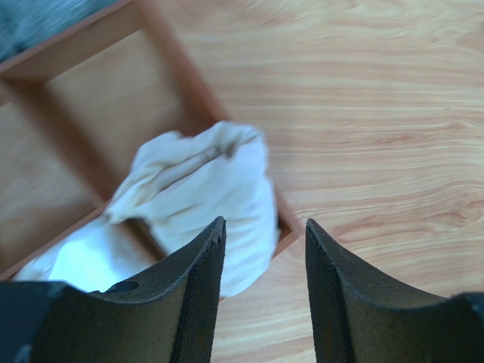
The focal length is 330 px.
Is the pale cream-white underwear seen at (204, 185) further left than the gripper is?
Answer:
yep
Left of the end effector or right of it, where's the wooden compartment tray seen at (91, 76)?
Answer:
left
What distance along the pointing axis separates the jaws from the wooden compartment tray seen at (91, 76), in mm? Leave out the unit.
Answer:
109
How much further along its pointing direction must the tool tip go to reach the level of the pale cream-white underwear seen at (204, 185), in mm? Leave out the unit.
Answer:
30
